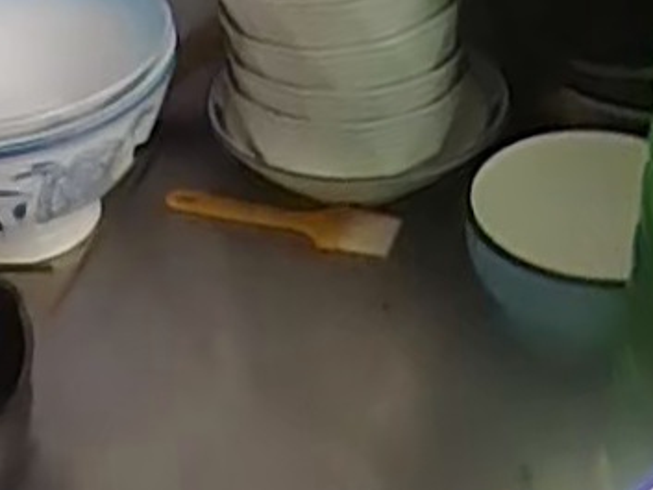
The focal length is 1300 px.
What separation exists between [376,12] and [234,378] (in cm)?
23.1

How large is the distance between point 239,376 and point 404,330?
101 mm

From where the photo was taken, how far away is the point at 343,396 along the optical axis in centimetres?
76.1

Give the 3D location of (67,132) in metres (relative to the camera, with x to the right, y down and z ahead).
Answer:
(-0.146, -0.064, 0.720)

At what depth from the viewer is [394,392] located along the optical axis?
0.758 metres

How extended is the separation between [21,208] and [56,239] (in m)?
0.083

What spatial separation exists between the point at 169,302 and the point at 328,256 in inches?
4.39

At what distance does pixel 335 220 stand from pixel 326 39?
0.452 feet

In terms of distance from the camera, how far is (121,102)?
0.729 metres

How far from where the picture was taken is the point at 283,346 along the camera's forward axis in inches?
30.80

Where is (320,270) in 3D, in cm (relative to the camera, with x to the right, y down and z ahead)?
(-0.4, 1.6, 82.8)

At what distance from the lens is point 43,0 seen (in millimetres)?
841

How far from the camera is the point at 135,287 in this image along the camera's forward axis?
0.805m

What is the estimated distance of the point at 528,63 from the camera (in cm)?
83.0

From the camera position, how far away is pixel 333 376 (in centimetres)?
76.7

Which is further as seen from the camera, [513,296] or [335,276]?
[335,276]

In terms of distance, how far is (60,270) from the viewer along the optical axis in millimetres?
831

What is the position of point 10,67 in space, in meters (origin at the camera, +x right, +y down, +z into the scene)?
(-0.214, -0.121, 0.863)

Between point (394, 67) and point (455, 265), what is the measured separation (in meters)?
0.125
